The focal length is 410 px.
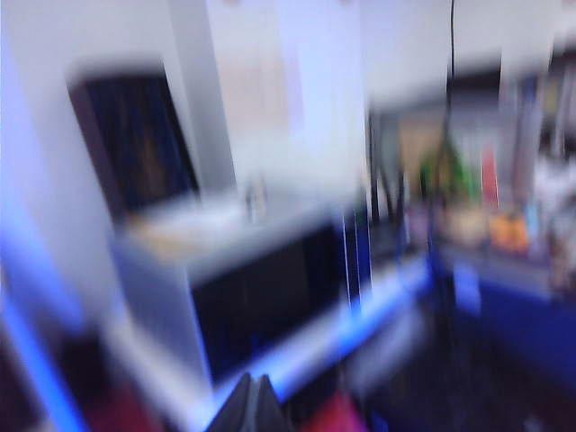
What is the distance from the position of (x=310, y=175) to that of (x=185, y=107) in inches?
17.56

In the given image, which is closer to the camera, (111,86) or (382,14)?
(111,86)

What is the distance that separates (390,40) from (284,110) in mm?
763

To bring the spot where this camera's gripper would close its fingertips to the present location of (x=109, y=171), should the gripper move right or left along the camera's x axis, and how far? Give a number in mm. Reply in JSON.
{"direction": "left", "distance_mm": 447}

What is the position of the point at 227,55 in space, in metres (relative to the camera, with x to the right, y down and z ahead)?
(-0.179, -0.422, 1.068)

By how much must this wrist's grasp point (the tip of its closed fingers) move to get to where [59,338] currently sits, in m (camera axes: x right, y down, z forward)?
(-0.410, 0.178, 0.634)

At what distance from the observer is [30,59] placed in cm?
92.7

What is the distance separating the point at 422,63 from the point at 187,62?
118.8 cm

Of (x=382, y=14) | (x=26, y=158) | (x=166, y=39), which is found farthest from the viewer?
(x=382, y=14)

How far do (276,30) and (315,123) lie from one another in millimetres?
305

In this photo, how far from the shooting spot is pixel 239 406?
8.3 cm

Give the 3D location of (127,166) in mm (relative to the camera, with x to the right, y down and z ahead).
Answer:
(-416, -126, 1011)

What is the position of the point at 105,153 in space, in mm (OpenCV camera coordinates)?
(-455, -153, 983)

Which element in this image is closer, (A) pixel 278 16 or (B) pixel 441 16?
(A) pixel 278 16

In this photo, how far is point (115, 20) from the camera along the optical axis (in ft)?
3.388

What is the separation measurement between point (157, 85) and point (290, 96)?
381mm

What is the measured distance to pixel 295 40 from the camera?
3.930 feet

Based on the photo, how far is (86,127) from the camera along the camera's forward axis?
99.9 centimetres

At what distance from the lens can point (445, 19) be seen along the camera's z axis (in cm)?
194.9

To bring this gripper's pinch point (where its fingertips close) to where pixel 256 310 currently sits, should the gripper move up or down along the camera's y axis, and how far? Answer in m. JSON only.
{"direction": "down", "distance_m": 0.096}

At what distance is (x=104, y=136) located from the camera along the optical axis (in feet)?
3.210

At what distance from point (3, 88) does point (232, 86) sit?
0.519 metres

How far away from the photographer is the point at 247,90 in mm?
1124

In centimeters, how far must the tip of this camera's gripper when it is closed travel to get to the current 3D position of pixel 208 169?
121.5

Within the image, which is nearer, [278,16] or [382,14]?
[278,16]

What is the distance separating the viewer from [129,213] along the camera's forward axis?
1.016 metres

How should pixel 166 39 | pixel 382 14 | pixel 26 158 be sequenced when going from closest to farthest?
pixel 26 158
pixel 166 39
pixel 382 14
